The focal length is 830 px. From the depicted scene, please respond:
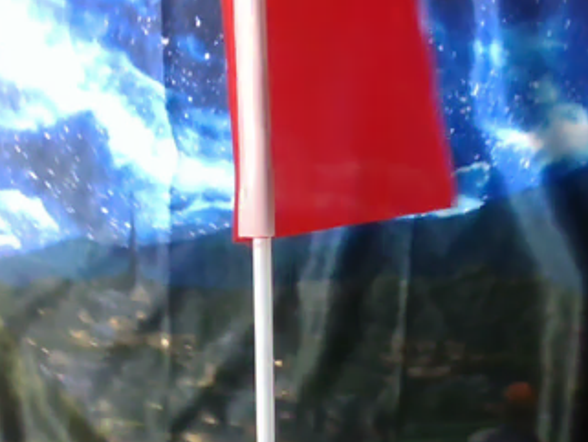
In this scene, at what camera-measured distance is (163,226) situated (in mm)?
704

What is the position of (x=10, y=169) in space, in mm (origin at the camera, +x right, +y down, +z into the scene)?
(-246, -44, 716)

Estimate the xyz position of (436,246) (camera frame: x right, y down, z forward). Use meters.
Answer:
(0.115, 0.021, 0.667)

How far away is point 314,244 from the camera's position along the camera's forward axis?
68.4cm

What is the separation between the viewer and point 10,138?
709 millimetres

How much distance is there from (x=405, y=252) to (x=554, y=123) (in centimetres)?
14.9

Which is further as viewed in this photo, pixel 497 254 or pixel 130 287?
pixel 130 287

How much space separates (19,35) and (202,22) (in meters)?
0.156

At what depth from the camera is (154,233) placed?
0.707 meters

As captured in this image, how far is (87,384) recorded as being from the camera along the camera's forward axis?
0.753 metres

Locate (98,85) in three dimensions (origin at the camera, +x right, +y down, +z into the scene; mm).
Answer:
(-161, -111, 684)

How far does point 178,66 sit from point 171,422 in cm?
31.7

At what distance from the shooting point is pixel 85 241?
0.719m

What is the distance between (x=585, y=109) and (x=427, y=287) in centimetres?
18.1

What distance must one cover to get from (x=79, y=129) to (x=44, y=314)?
17.4 centimetres

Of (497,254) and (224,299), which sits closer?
(497,254)

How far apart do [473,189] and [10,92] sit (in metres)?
0.391

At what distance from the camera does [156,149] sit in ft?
2.260

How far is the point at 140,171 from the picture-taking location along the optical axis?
69.6 cm

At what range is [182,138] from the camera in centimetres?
68.3
